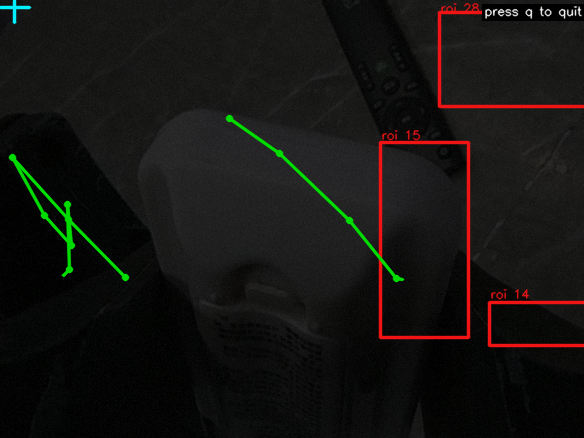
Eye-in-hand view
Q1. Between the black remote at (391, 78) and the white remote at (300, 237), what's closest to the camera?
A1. white remote

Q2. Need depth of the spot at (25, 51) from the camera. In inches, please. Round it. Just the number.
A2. 23

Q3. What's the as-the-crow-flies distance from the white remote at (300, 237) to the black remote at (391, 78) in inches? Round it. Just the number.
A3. 12

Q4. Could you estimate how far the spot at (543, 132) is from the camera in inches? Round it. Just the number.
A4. 13

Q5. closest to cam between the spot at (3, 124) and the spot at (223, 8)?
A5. spot at (3, 124)

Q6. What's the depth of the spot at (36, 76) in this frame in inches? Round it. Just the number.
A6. 22

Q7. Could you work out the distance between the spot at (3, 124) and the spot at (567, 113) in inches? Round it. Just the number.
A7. 11

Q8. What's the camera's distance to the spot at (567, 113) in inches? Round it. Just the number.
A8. 13

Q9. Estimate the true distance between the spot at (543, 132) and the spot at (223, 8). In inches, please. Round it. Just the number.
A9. 10

